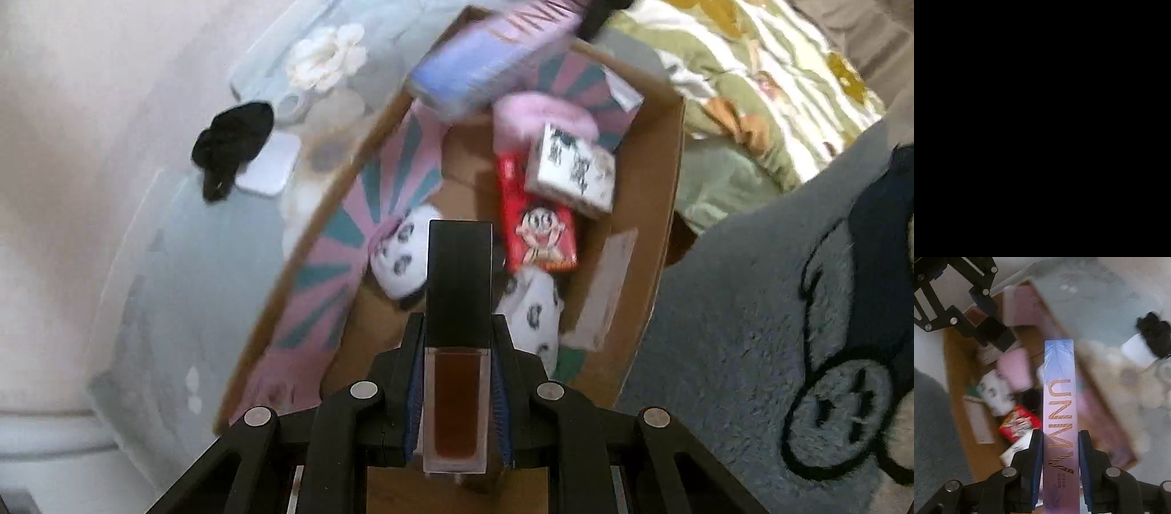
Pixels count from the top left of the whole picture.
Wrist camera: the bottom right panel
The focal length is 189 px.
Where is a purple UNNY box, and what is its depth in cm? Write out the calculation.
Position in the image: (1059, 418)
Opposite edges: (1043, 431), (1078, 430)
Span in the image = √((1078 - 1043)² + (431 - 430)²) = 35 px
True span ≈ 2.2 cm
Depth = focal length · true span / span in the image = 189 · 2.2 / 35 = 11.9 cm
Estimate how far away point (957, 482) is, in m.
0.064
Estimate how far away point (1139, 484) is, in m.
0.068
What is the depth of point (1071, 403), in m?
0.124
